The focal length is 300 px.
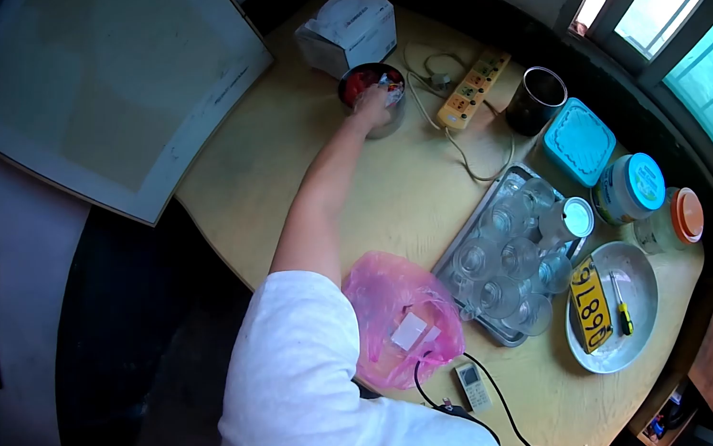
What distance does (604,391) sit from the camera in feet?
1.413

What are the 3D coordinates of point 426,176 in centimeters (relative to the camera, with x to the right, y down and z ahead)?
(14.9, -10.0, 61.5)

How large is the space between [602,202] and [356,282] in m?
0.562

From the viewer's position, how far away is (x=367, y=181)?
63.6 cm

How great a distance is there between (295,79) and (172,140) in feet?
1.202

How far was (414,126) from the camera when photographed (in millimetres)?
629

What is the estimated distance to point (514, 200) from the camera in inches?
20.39

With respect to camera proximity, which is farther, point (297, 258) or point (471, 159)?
point (471, 159)

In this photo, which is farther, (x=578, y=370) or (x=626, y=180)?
(x=578, y=370)

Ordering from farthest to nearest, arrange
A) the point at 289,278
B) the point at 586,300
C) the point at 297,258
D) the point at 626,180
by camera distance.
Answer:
the point at 586,300
the point at 626,180
the point at 297,258
the point at 289,278

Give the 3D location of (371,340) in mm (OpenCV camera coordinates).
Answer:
(21, 186, 442)

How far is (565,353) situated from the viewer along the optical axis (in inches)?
18.93

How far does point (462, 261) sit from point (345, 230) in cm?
25.1

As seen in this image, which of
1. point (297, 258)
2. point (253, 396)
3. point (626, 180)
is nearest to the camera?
point (253, 396)

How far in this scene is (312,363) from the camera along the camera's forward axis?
0.548 feet

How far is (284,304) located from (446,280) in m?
0.461

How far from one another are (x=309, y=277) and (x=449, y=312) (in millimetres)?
343

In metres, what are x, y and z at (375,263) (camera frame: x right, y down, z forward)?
(0.036, 0.076, 0.552)

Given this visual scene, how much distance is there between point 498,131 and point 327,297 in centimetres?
58.5

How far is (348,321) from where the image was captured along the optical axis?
226 mm

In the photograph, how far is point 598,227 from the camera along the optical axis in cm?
51.8

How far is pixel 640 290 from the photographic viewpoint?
45.0 cm

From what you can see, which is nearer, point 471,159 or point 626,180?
point 626,180
